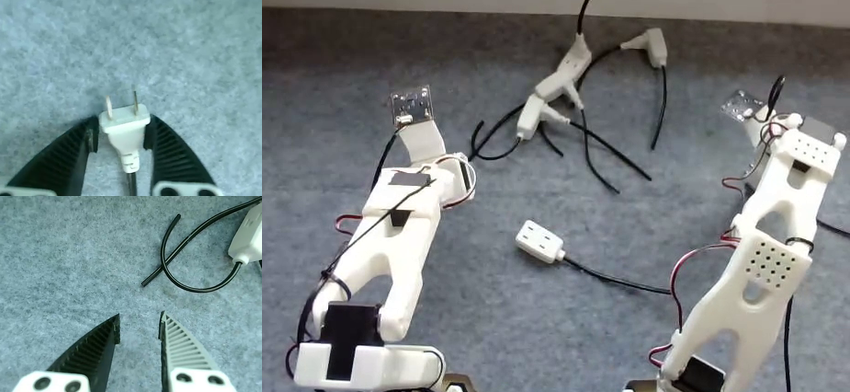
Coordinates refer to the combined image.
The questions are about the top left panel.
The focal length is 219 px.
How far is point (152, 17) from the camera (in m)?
0.105
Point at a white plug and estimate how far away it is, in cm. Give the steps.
Pixel: (125, 119)
Edges: (102, 130), (143, 140)
Size in pixels = √((143 − 102)² + (140 − 130)²) = 42 px
Actual size ≈ 2.3 cm
Distance from the camera = focal length × actual size / size in pixels = 219 × 2.3 / 42 = 12.0 cm
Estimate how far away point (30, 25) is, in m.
0.096
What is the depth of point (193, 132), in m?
0.133
